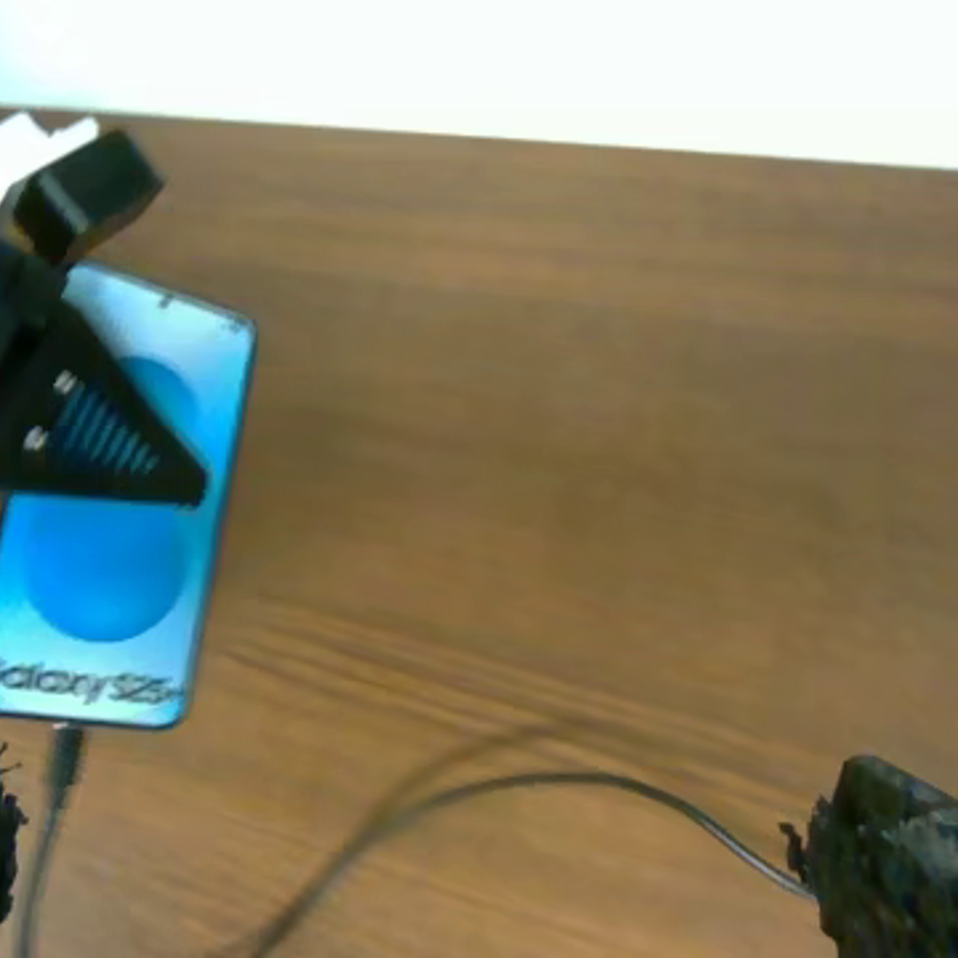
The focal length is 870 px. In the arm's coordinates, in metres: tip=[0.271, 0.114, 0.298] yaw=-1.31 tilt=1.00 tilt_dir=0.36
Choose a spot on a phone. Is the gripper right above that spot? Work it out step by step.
Phone: pixel (94, 594)
Spot straight below the gripper: below the picture
Error right in the picture ≈ -0.139 m
Error up in the picture ≈ 0.103 m
Picture right, in the arm's axes = (cos(yaw), sin(yaw)) = (cos(-1.31), sin(-1.31)) = (0.258, -0.966)
Picture up, in the arm's axes = (-sin(yaw), cos(yaw)) = (0.966, 0.258)
Move = error right × picture right + error up × picture up = -0.139 × (0.258, -0.966) + 0.103 × (0.966, 0.258) = (0.064, 0.161) m
New position = tip + move = (0.271, 0.114) + (0.064, 0.161) = (0.335, 0.275) m
Length of the move = √(0.064² + 0.161²) = 0.173 m
Lined up (within 0.02 m)? 0.173 ≥ 0.02, so no
